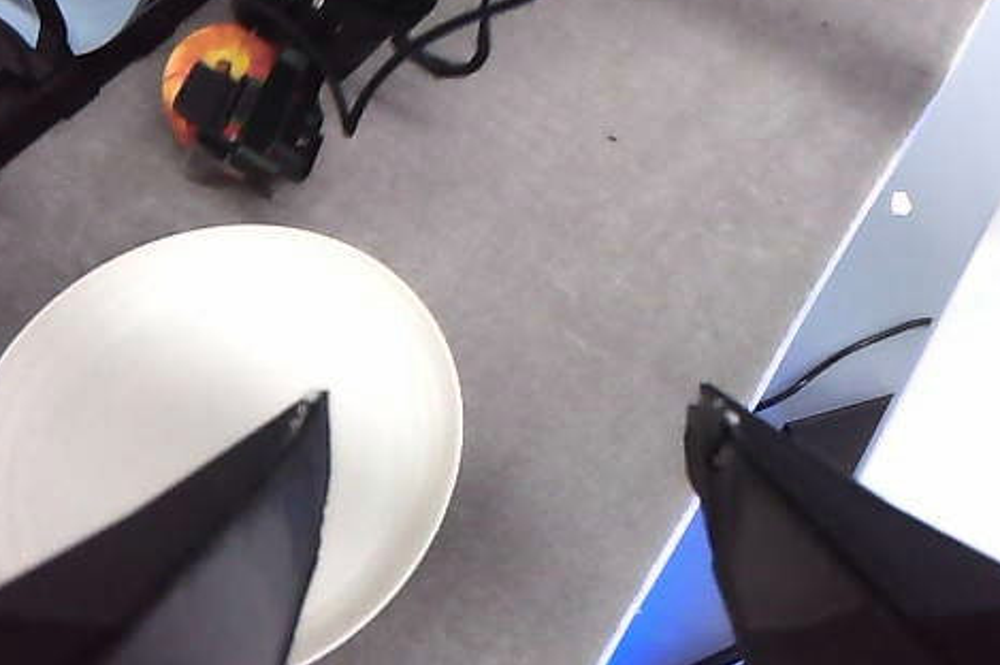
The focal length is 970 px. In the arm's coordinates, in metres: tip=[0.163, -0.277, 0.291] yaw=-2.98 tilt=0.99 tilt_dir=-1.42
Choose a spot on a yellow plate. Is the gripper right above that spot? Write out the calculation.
Yellow plate: pixel (210, 427)
Going straight down, the gripper lands: below the image
Gap right in the image ≈ -0.129 m
Gap up in the image ≈ 0.123 m
Image right, in the arm's axes = (cos(yaw), sin(yaw)) = (cos(-2.98), sin(-2.98)) = (-0.987, -0.161)
Image up, in the arm's axes = (-sin(yaw), cos(yaw)) = (0.161, -0.987)
Move = gap right × image right + gap up × image up = -0.129 × (-0.987, -0.161) + 0.123 × (0.161, -0.987) = (0.147, -0.101) m
New position = tip + move = (0.163, -0.277) + (0.147, -0.101) = (0.310, -0.378) m
Distance to move = √(0.147² + (-0.101)²) = 0.178 m
Lined up (within 0.02 m)? 0.178 ≥ 0.02, so no
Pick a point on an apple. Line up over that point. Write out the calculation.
Apple: pixel (214, 60)
Going straight down, the gripper lands: below the image
Gap right in the image ≈ -0.136 m
Gap up in the image ≈ 0.274 m
Image right, in the arm's axes = (cos(yaw), sin(yaw)) = (cos(-2.98), sin(-2.98)) = (-0.987, -0.161)
Image up, in the arm's axes = (-sin(yaw), cos(yaw)) = (0.161, -0.987)
Move = gap right × image right + gap up × image up = -0.136 × (-0.987, -0.161) + 0.274 × (0.161, -0.987) = (0.178, -0.249) m
New position = tip + move = (0.163, -0.277) + (0.178, -0.249) = (0.341, -0.526) m
Distance to move = √(0.178² + (-0.249)²) = 0.306 m
Lined up to begin with (within 0.02 m)? 0.306 ≥ 0.02, so no
